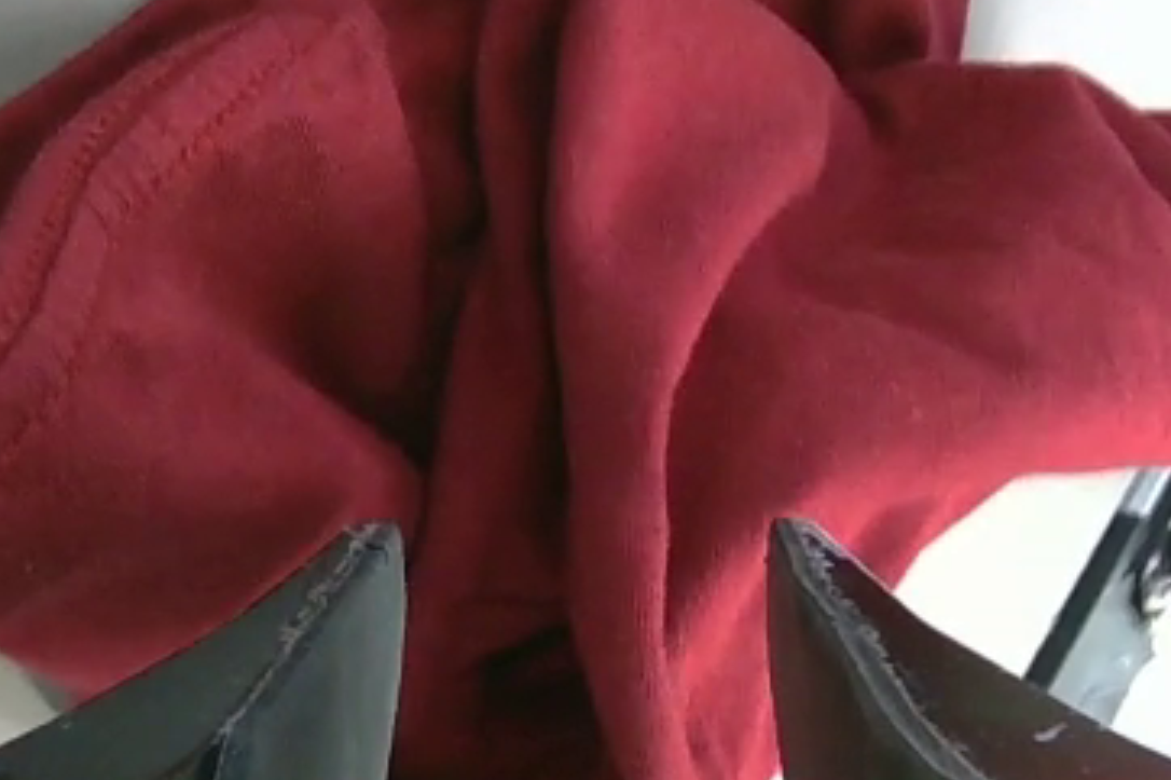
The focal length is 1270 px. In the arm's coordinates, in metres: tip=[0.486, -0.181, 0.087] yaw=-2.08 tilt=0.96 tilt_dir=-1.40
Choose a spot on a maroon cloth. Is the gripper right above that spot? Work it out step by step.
Maroon cloth: at (551, 208)
Where the gripper would land: (385, 474)
Gap right in the picture ≈ 0.027 m
Gap up in the picture ≈ 0.032 m
Picture right, in the arm's axes = (cos(yaw), sin(yaw)) = (cos(-2.08), sin(-2.08)) = (-0.487, -0.873)
Picture up, in the arm's axes = (-sin(yaw), cos(yaw)) = (0.873, -0.487)
Move = gap right * picture right + gap up * picture up = 0.027 * (-0.487, -0.873) + 0.032 * (0.873, -0.487) = (0.015, -0.039) m
Goal = tip + move = (0.486, -0.181) + (0.015, -0.039) = (0.501, -0.220) m
Distance to move = sqrt(0.015^2 + (-0.039)^2) = 0.042 m
Lined up (within 0.02 m)? 0.042 >= 0.02, so no
